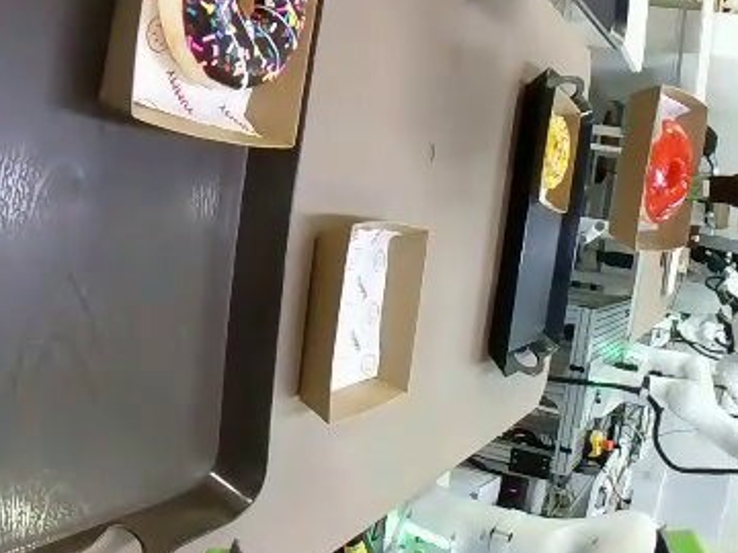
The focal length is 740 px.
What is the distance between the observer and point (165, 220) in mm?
383

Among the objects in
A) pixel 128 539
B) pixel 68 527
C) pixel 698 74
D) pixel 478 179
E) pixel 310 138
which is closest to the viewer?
pixel 68 527

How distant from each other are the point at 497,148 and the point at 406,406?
12.17 inches

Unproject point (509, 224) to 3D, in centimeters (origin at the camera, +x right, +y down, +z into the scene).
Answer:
(16.8, -6.4, 88.1)

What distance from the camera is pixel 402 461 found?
28.15 inches

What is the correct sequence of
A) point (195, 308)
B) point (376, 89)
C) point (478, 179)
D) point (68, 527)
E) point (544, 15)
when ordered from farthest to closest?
point (544, 15)
point (478, 179)
point (376, 89)
point (195, 308)
point (68, 527)

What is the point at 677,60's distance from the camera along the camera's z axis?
3.837 meters

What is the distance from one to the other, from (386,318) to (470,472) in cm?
227.8

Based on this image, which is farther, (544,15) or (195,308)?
(544,15)

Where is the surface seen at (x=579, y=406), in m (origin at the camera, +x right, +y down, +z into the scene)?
(0.774, 0.482, 2.644)

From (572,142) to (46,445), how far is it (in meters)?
0.797

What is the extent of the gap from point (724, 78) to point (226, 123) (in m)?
4.318

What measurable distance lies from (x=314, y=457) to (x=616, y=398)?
2486mm

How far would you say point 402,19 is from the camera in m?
0.580

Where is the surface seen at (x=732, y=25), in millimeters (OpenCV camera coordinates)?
(2145, -1555, 3928)

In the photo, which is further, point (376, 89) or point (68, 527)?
point (376, 89)

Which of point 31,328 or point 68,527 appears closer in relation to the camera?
point 31,328

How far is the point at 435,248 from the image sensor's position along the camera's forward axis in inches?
27.88

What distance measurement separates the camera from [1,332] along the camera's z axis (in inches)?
11.82

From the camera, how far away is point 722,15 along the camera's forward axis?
397.5 centimetres

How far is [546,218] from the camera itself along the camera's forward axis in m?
0.998

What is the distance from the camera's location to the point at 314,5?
1.334 feet

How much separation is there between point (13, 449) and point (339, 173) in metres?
0.309
